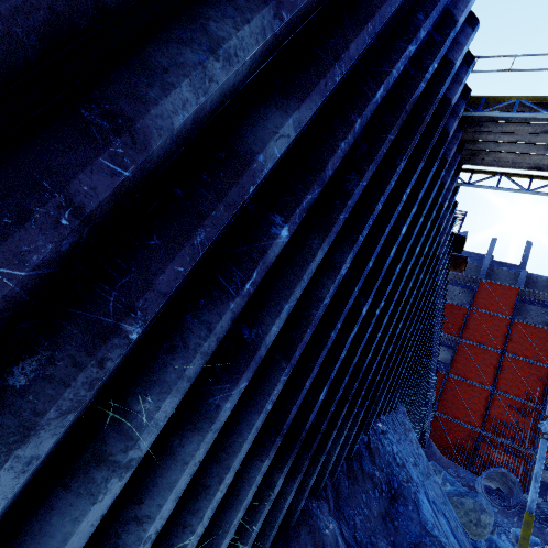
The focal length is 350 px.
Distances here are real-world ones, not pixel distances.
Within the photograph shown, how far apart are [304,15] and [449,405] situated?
35.6 metres

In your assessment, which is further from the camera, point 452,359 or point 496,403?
point 452,359

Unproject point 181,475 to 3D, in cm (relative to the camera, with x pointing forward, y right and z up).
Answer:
(200, -52, -115)

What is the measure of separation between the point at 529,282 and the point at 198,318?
47687mm

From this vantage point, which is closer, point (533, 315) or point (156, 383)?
point (156, 383)

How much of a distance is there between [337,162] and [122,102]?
1642 millimetres

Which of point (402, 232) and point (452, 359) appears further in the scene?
point (452, 359)

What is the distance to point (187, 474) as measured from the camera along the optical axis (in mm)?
2040

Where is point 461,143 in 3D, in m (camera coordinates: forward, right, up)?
(6.51, 3.56, 2.45)

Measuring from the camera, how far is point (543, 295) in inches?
1355

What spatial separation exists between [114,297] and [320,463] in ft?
11.9

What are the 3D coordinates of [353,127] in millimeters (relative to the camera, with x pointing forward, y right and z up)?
(2678, 613, 1106)

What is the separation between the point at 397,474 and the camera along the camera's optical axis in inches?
223

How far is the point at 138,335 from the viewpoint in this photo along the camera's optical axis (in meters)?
1.55

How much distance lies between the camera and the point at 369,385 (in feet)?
17.5

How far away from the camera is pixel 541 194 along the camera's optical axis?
19.5 feet

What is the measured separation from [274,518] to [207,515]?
1.43 meters

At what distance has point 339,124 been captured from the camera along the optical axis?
262cm

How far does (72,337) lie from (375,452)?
5705mm

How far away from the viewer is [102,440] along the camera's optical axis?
162cm

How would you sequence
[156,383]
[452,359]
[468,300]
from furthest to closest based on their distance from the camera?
[468,300] > [452,359] > [156,383]

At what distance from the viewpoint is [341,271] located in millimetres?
3170

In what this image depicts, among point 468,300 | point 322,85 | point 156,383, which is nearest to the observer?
point 156,383
